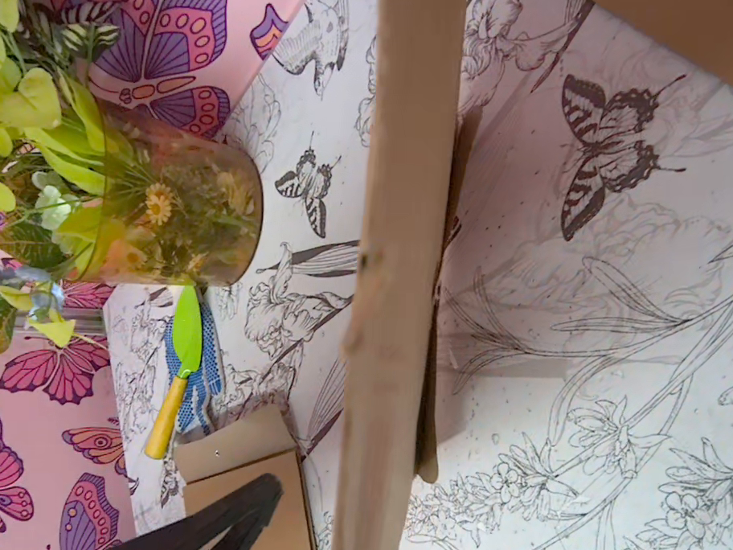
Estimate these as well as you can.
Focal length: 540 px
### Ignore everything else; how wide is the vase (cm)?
15 cm

